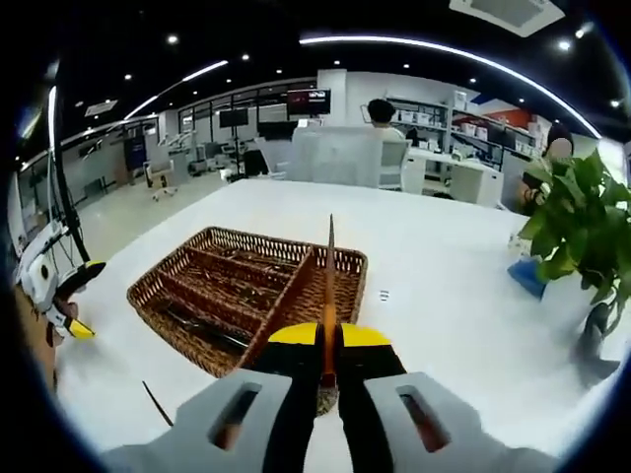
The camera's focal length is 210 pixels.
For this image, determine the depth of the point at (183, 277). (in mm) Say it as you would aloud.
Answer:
three hundred twenty-five millimetres
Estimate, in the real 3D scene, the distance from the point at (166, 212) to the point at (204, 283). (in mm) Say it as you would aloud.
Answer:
three thousand ninety-nine millimetres
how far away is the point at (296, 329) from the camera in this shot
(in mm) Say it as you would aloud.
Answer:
one hundred millimetres
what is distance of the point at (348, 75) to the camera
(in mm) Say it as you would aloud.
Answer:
three thousand six hundred ninety-six millimetres
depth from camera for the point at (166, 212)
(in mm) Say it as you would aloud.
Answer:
two thousand four hundred sixty millimetres
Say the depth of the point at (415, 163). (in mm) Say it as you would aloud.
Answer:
two thousand three hundred forty-four millimetres
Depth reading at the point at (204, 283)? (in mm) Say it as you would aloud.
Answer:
three hundred nineteen millimetres
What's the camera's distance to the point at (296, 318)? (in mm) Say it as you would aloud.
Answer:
two hundred seventy-one millimetres
